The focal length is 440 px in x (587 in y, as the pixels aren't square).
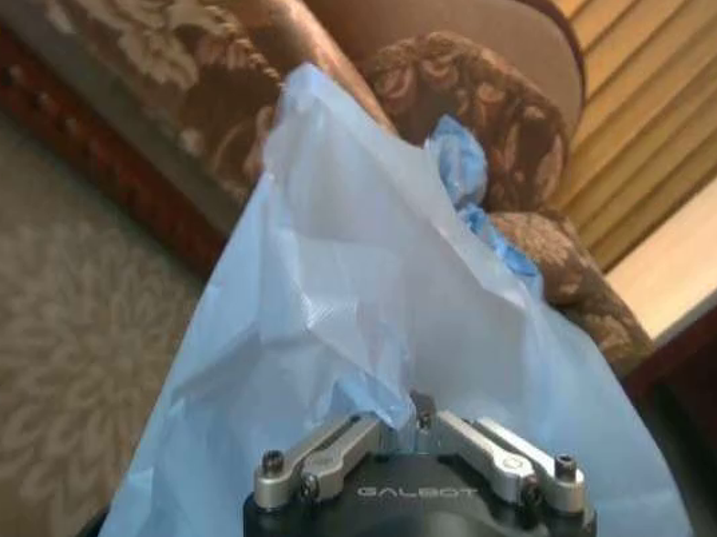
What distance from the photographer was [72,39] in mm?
609

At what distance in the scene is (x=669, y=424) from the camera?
57.5 centimetres

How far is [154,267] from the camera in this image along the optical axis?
88.2cm

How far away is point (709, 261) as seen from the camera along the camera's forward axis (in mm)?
2340

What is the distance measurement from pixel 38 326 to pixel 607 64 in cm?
278.2

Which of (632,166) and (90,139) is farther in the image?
(632,166)

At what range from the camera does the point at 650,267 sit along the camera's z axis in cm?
260.9

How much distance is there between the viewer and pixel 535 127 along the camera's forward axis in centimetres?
153.8

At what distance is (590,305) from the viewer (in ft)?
4.187

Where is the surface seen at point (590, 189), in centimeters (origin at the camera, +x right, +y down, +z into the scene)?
(160.5, -41.4, 290.8)

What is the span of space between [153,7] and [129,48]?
55 mm

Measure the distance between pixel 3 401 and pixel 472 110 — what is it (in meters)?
1.284

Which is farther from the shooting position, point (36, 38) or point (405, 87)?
point (405, 87)

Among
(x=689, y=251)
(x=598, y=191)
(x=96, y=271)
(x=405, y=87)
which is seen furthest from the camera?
(x=598, y=191)

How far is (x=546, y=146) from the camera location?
1.586 metres

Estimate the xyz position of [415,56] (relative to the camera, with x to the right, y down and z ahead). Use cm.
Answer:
(17.6, -48.9, 132.0)

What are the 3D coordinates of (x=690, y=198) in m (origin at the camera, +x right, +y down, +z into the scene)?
(2.259, -0.359, 2.813)

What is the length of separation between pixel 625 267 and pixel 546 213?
5.018 feet

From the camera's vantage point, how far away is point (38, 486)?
0.570 m

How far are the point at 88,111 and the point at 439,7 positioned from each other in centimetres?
121.5

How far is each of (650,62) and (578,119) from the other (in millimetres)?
968

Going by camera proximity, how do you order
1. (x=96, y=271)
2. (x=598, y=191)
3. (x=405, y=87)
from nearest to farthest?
1. (x=96, y=271)
2. (x=405, y=87)
3. (x=598, y=191)

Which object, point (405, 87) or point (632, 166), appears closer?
point (405, 87)
